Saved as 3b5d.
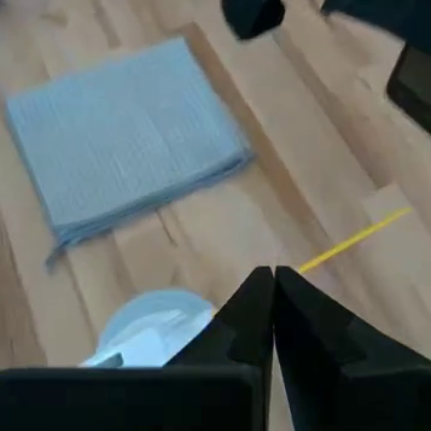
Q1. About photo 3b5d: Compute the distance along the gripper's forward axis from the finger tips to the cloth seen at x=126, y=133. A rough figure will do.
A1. About 12in.

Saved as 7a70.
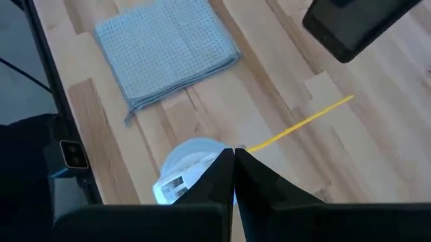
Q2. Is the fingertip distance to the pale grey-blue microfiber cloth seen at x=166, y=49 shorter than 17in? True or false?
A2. true

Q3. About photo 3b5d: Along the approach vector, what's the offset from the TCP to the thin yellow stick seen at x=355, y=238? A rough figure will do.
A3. Approx. 9in.

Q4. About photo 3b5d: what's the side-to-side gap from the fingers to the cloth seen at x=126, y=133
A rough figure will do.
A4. Estimate: 5in to the left.

